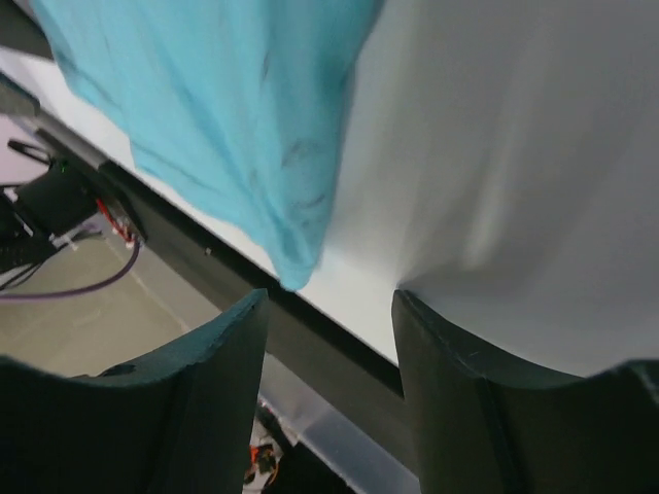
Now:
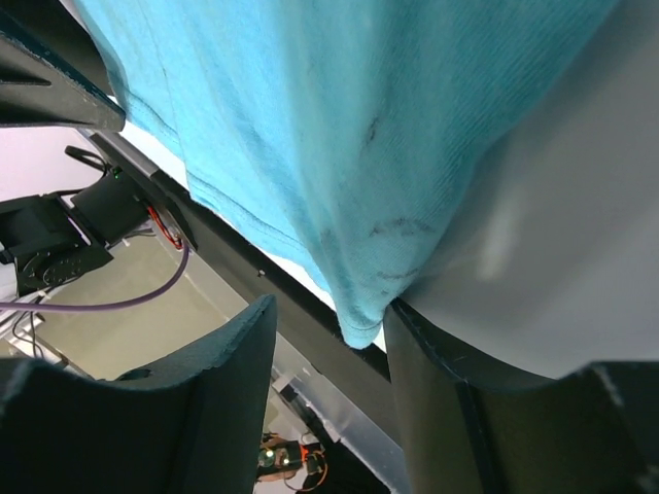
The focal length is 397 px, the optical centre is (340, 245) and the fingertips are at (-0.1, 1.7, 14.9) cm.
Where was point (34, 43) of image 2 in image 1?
out of view
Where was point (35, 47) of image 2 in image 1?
out of view
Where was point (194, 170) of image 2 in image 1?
[136, 138]
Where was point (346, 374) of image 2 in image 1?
[312, 363]
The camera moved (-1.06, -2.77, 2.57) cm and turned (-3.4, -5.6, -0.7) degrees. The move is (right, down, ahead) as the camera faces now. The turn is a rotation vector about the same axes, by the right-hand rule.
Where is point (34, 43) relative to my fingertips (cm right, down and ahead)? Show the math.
In image 1: out of view, so can't triangulate
Depth ≈ 16.7 cm
Right of the camera ≈ -13.5 cm
Down from the camera ≈ -8.9 cm
Offset = (right, down, depth) - fingertips = (-13.5, -8.9, 16.7) - (-0.1, 1.7, 14.9) = (-13.4, -10.6, 1.8) cm
Would closing now pinch that exact spot? no
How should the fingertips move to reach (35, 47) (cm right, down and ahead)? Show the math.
In image 1: out of view, so can't triangulate
Depth ≈ 16.7 cm
Right of the camera ≈ -13.5 cm
Down from the camera ≈ -8.7 cm
Offset = (right, down, depth) - fingertips = (-13.5, -8.7, 16.7) - (-0.1, 1.7, 14.9) = (-13.4, -10.4, 1.8) cm
Would closing now pinch that exact spot? no
